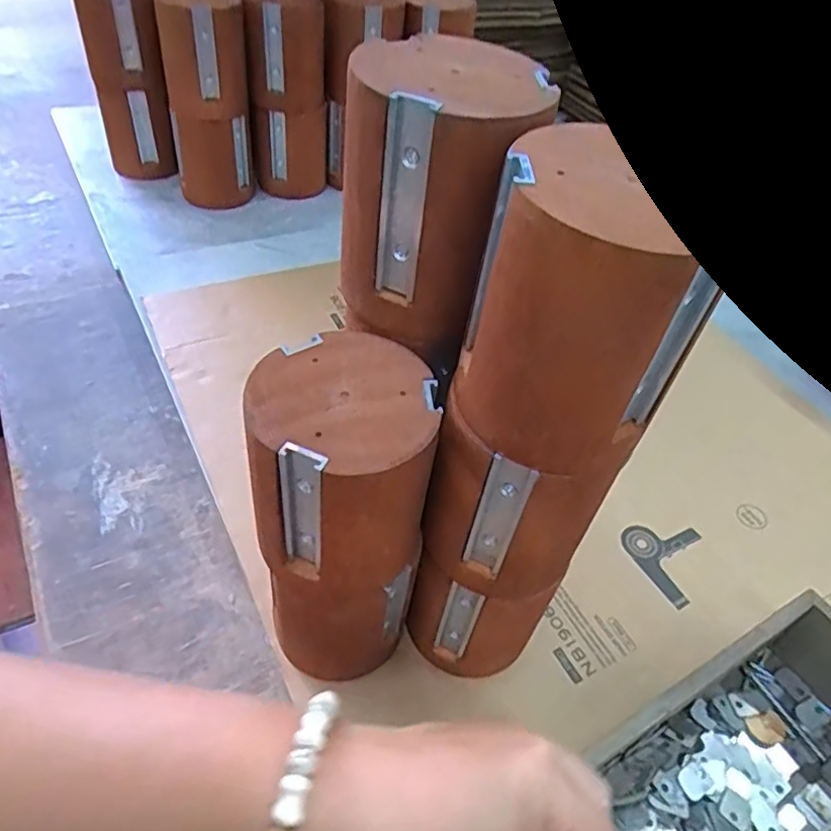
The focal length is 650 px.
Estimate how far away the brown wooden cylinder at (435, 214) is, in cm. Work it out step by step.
Opposite edges: (471, 39), (354, 329)
Physical size ≈ 13.1 cm
Apparent size = sqrt((471 - 354)^2 + (329 - 39)^2) = 313 px
Depth = focal length * physical size / apparent size = 650 * 13.1 / 313 = 27.2 cm
